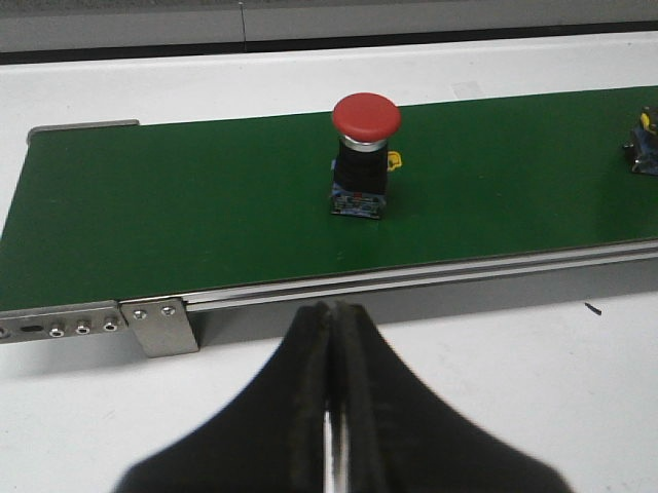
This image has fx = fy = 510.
depth to the spot at pixel [414, 440] ... 2.4 inches.
depth to the spot at pixel [272, 314] ... 14.5 inches.
depth to the spot at pixel [266, 113] ... 19.8 inches.
